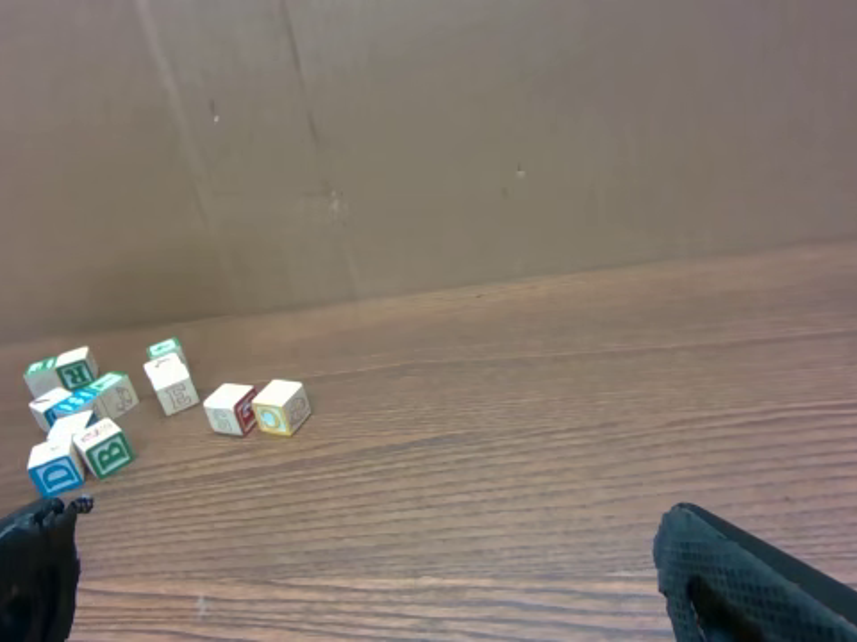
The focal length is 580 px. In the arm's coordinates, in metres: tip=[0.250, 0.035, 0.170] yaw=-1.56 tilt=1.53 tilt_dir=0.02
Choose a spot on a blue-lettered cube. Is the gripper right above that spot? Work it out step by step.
Blue-lettered cube: at (54, 460)
Going straight down, the gripper lands: below the image
Offset right in the image: about -0.283 m
Offset up in the image: about 0.264 m
Image right, in the arm's axes = (cos(yaw), sin(yaw)) = (cos(-1.56), sin(-1.56)) = (0.011, -1.000)
Image up, in the arm's axes = (-sin(yaw), cos(yaw)) = (1.000, 0.011)
Move = offset right * image right + offset up * image up = -0.283 * (0.011, -1.000) + 0.264 * (1.000, 0.011) = (0.261, 0.286) m
New position = tip + move = (0.250, 0.035) + (0.261, 0.286) = (0.511, 0.321) m
Length of the move = sqrt(0.261^2 + 0.286^2) = 0.387 m
Lined up (within 0.02 m)? 0.387 >= 0.02, so no
